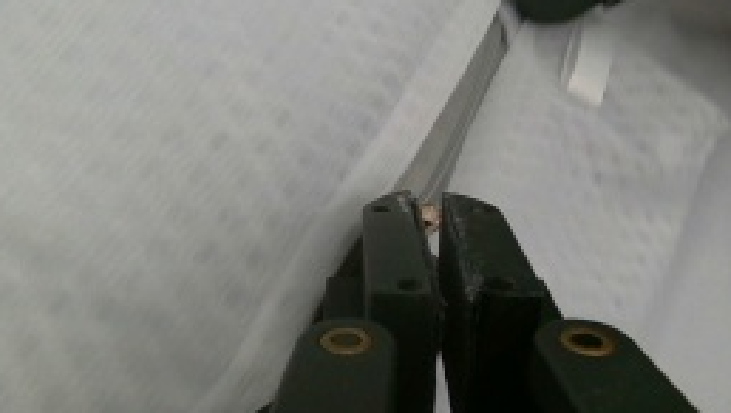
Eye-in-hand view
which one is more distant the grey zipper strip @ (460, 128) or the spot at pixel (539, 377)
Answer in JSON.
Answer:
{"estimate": "grey zipper strip @ (460, 128)"}
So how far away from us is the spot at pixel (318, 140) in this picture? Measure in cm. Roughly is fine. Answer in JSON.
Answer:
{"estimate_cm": 13}
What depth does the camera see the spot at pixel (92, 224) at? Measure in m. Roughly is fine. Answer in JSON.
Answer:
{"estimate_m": 0.10}
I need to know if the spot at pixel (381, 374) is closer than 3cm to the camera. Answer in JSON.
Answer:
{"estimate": false}
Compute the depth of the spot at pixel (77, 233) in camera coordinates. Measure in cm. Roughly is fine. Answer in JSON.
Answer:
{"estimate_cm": 10}
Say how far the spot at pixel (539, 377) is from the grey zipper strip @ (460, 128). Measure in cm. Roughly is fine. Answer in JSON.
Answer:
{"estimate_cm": 9}
